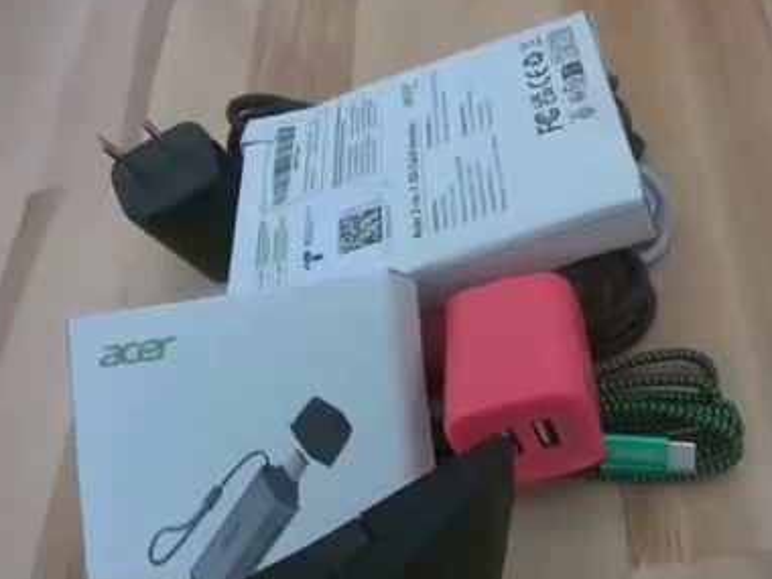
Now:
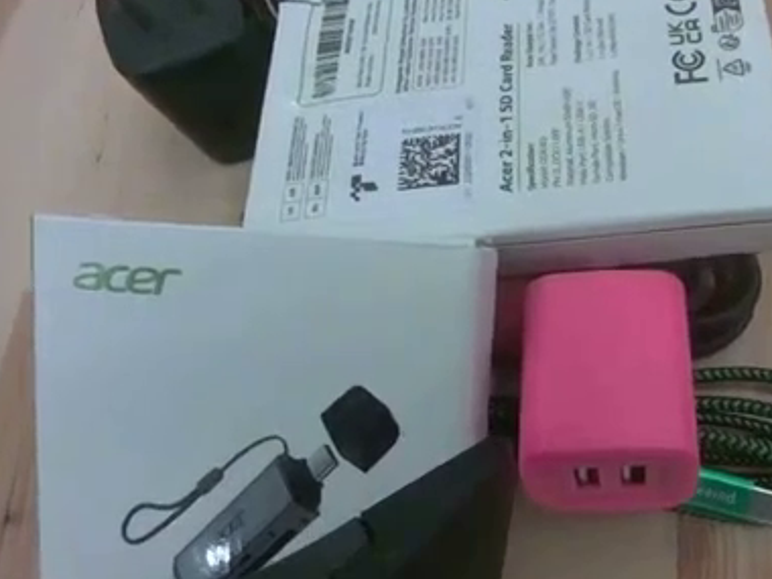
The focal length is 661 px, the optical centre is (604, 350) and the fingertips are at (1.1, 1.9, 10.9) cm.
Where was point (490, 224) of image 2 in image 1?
[407, 263]
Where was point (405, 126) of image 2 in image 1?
[340, 210]
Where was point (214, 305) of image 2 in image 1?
[202, 358]
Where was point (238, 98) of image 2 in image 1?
[219, 227]
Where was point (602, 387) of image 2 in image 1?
[504, 361]
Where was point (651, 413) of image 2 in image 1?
[544, 372]
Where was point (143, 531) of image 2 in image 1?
[164, 552]
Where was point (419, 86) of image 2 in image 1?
[349, 179]
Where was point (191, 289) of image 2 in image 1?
[184, 349]
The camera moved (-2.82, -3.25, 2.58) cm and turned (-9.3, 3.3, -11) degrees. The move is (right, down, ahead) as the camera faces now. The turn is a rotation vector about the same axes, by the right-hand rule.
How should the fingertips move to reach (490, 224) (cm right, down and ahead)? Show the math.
Same point in image 1: (407, 263)
Lens distortion: small
With the camera's turn undone = (407, 263) rotated by (9.3, -3.3, 11) degrees = (388, 106)
Disparity in y = 106 - 224 = -118 px
Pixels from centre = 106 - 350 = -244 px
Depth = (focal length * move down - pixels from centre * move ahead) / disparity = (661 * (-3.25) - (-244) * 2.58) / (-118) = (-2148.25 - (-629.52)) / (-118) = -1518.73 / (-118) = 12.9 cm
Right of the camera = (x - centre x) * depth / focal length = (490 - 604) * 12.9 / 661 = -2.2 cm
Down from the camera = (y - centre y) * depth / focal length = (224 - 350) * 12.9 / 661 = -2.5 cm
From the fingertips = (right, down, depth) - fingertips = (-2.2, -2.5, 12.9) - (1.1, 1.9, 10.9) = (-3.3, -4.4, 2.0) cm
Would closing now pinch that exact spot? no
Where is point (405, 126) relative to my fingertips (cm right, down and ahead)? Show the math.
Same point in image 1: (340, 210)
Lens distortion: small
With the camera's turn undone = (340, 210) rotated by (9.3, -3.3, 11) degrees = (324, 31)
Disparity in y = 31 - 126 = -95 px
Pixels from centre = 31 - 350 = -319 px
Depth = (focal length * move down - pixels from centre * move ahead) / disparity = (661 * (-3.25) - (-319) * 2.58) / (-95) = (-2148.25 - (-823.02)) / (-95) = -1325.23 / (-95) = 13.9 cm
Right of the camera = (x - centre x) * depth / focal length = (405 - 604) * 13.9 / 661 = -4.2 cm
Down from the camera = (y - centre y) * depth / focal length = (126 - 350) * 13.9 / 661 = -4.7 cm
From the fingertips = (right, down, depth) - fingertips = (-4.2, -4.7, 13.9) - (1.1, 1.9, 10.9) = (-5.3, -6.6, 3.0) cm
Would closing now pinch that exact spot? no
